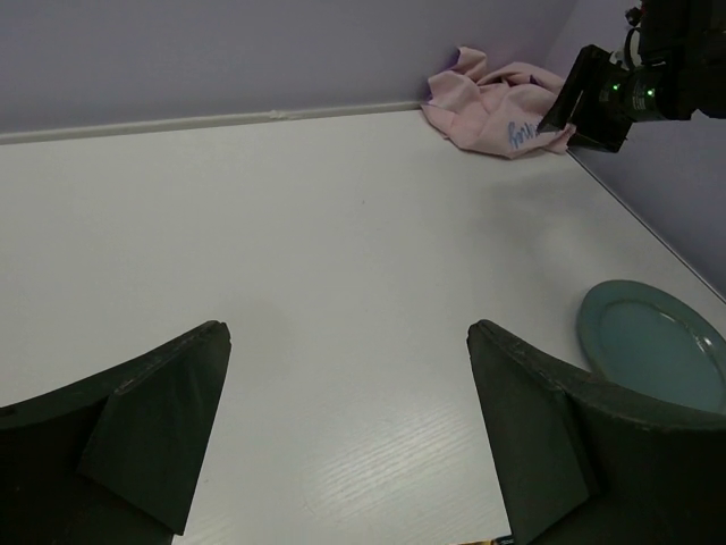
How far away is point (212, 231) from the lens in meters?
0.505

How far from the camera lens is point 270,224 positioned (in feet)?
1.738

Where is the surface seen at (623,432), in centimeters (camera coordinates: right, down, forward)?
(3.7, 2.2, 6.3)

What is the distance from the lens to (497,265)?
0.580m

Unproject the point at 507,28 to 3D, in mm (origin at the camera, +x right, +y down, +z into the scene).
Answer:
(250, -441, 776)

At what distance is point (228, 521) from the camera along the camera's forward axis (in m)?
0.341

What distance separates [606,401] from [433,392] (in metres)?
0.382

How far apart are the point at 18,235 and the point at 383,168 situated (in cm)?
44.4

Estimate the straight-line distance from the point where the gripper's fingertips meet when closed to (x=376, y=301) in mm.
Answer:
349

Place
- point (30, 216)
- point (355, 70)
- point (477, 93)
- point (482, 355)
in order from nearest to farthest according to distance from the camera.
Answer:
point (482, 355) < point (30, 216) < point (355, 70) < point (477, 93)

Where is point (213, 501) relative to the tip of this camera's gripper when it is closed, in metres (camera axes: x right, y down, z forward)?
(-0.114, 0.158, 0.197)

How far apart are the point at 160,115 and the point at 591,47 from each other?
564mm

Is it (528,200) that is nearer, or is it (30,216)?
(30,216)

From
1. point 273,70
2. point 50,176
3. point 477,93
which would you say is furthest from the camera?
point 477,93

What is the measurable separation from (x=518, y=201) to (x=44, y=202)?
618 millimetres

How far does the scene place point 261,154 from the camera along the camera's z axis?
1.979ft

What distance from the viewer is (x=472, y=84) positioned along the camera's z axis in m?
0.768

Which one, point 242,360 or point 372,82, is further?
point 372,82

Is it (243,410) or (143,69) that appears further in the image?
(143,69)

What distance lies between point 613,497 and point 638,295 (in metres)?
0.622

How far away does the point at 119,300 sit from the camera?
1.405 ft

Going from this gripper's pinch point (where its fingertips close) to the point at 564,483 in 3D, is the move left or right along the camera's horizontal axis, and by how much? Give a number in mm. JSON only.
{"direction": "right", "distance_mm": 43}

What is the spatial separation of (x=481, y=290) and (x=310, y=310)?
21.6 cm

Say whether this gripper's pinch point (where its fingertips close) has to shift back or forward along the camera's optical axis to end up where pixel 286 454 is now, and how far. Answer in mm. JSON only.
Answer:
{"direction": "forward", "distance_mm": 230}

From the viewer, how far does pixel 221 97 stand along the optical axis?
0.637 metres

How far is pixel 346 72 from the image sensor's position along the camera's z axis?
700 millimetres

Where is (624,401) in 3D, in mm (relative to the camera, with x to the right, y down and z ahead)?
(46, 22, 79)
